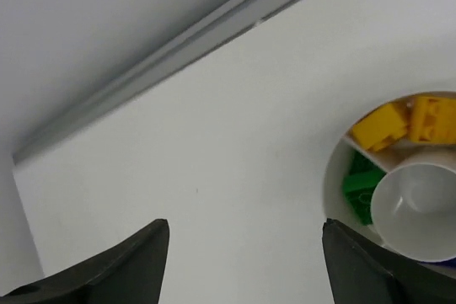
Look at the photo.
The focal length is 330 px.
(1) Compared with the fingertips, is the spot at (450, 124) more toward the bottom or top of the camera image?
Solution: Top.
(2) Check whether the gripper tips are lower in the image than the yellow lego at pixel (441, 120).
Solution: Yes.
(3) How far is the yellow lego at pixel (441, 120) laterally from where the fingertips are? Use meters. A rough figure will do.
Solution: Right: 0.13 m.
